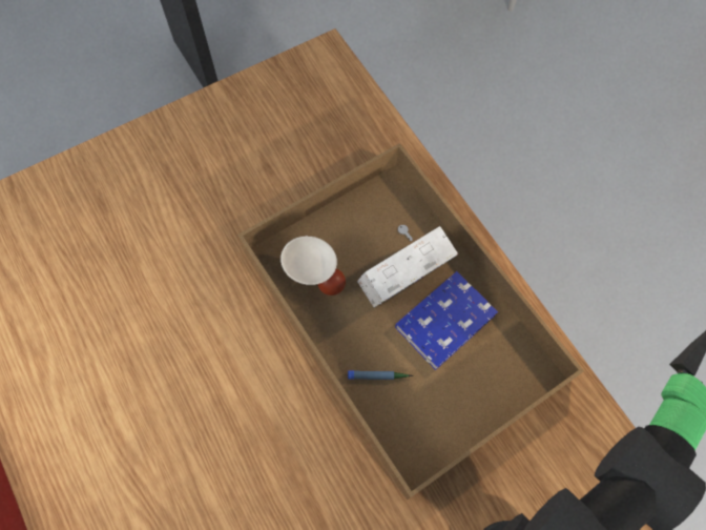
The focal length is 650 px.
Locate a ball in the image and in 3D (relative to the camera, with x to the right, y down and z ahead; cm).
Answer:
(333, 284), at (-3.8, 3.9, 128.9)

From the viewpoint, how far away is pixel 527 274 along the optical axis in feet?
7.223

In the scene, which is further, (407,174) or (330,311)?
(407,174)

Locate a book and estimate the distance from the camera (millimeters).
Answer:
(445, 320), 1290 millimeters

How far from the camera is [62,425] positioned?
4.038 ft

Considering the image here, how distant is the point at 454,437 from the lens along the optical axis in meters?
1.225

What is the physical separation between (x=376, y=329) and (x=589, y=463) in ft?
1.561

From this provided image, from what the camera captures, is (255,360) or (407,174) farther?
(407,174)

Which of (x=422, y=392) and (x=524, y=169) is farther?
(x=524, y=169)

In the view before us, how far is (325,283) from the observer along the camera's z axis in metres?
1.290

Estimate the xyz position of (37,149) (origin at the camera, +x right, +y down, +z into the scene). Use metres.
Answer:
(-1.148, -0.419, 2.374)

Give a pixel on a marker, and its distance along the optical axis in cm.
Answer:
(375, 375), 125.4 cm

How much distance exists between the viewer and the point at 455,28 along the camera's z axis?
8.590 ft

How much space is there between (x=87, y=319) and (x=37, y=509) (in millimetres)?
360

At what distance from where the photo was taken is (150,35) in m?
2.586

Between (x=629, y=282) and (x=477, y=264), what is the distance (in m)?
1.083

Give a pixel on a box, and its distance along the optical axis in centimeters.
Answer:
[407, 266], 124.7 centimeters

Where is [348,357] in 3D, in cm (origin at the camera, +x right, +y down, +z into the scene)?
(-0.9, 18.2, 128.4)

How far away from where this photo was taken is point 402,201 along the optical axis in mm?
1422

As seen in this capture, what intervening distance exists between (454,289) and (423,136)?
122.3cm

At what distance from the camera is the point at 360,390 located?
1.258m
